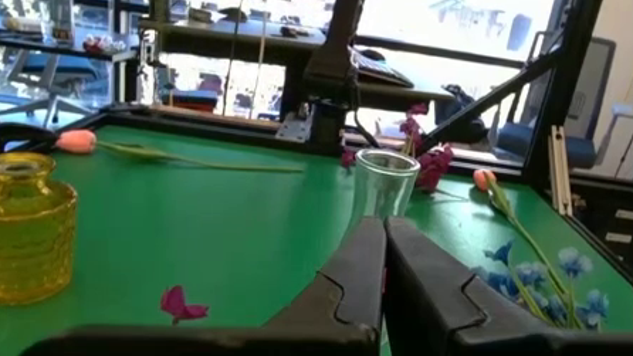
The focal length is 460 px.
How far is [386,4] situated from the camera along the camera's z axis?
10.838 ft

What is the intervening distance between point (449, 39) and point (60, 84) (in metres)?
2.831

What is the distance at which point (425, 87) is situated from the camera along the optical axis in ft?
3.885

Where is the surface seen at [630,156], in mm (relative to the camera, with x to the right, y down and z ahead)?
(2255, -151, 3149)

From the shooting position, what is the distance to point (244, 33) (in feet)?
3.521

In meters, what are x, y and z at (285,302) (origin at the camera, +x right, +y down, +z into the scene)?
(-0.025, 0.104, 0.392)

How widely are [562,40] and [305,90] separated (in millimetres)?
411

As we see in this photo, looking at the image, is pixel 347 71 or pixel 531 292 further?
pixel 347 71

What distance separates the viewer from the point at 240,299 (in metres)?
0.389

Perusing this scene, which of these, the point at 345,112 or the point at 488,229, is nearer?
the point at 488,229

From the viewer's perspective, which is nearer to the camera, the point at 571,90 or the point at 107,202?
the point at 107,202

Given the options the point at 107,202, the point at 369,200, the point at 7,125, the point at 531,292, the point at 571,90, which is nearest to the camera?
the point at 369,200

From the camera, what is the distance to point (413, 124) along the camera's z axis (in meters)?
0.706

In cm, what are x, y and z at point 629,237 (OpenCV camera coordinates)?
(54.4, 10.4, 76.9)

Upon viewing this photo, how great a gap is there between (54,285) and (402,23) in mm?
3339

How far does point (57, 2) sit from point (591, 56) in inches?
105.90

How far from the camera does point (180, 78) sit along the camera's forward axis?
3435mm

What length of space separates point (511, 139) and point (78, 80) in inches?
114.42

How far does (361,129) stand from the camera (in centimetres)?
81.1

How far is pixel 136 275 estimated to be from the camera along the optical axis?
0.400 metres

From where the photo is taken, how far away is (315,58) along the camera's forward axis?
724 mm

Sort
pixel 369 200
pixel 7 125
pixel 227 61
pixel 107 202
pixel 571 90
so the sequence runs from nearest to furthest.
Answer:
pixel 369 200
pixel 107 202
pixel 7 125
pixel 571 90
pixel 227 61

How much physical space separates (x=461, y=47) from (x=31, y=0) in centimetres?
318.8
